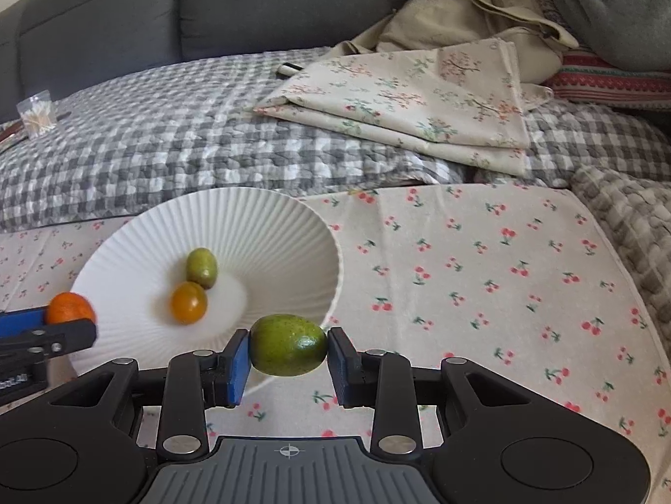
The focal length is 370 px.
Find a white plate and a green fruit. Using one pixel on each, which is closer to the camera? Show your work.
White plate: pixel (280, 257), depth ≈ 28.3 cm
Green fruit: pixel (285, 344), depth ≈ 12.9 cm
Depths: 12.9 < 28.3
Closer to the camera: green fruit
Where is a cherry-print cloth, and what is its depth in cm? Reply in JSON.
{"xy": [507, 278], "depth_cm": 24.8}
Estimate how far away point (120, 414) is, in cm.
6.7
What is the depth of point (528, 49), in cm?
35.6
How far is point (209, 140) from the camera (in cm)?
39.7
